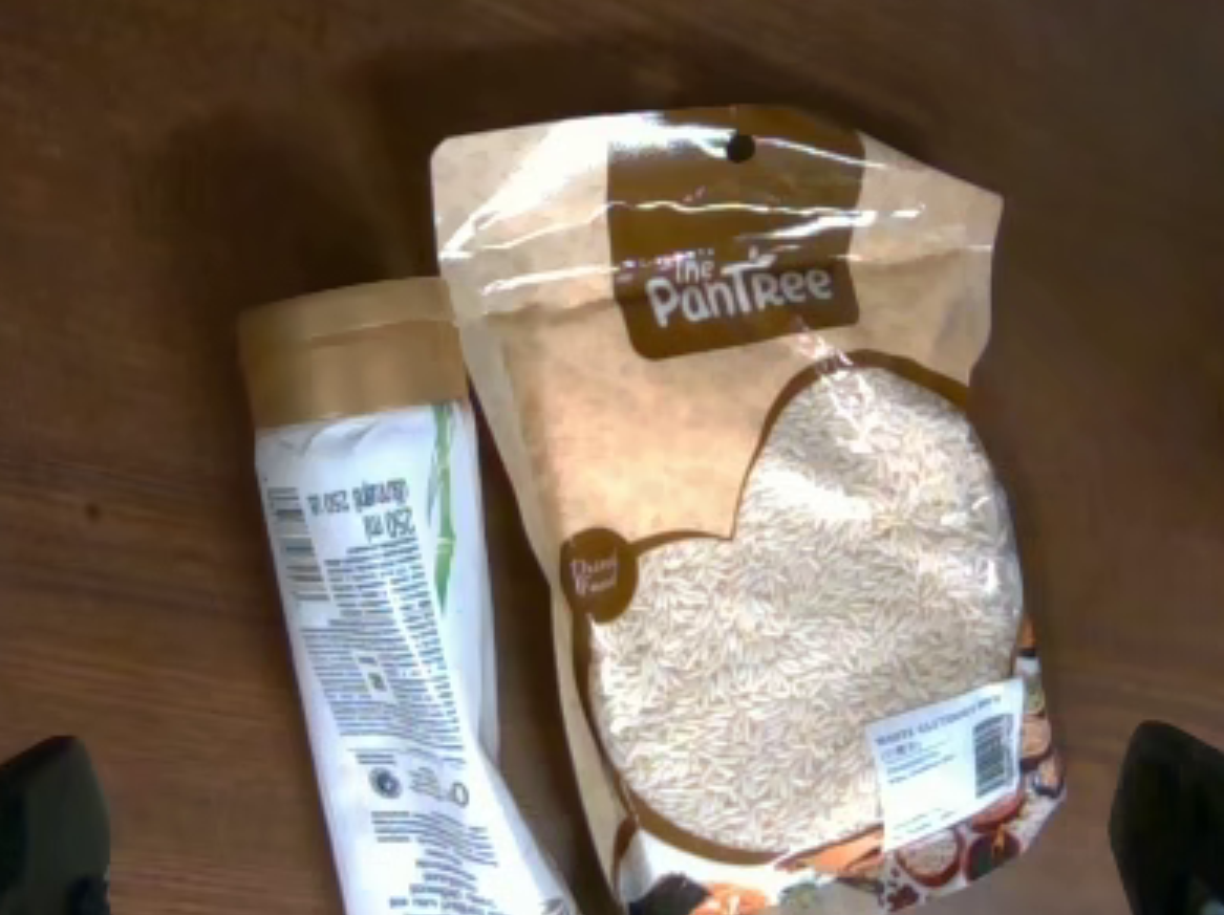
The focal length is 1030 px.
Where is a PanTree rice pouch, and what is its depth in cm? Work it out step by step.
Pixel: (715, 265)
Opposite edges: (687, 110), (899, 906)
Span in the image = √((899 − 687)² + (906 − 110)²) = 824 px
True span ≈ 22.3 cm
Depth = focal length × true span / span in the image = 1030 × 22.3 / 824 = 27.9 cm
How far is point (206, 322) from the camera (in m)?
0.25
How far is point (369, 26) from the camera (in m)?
0.26
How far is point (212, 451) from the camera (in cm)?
24.7
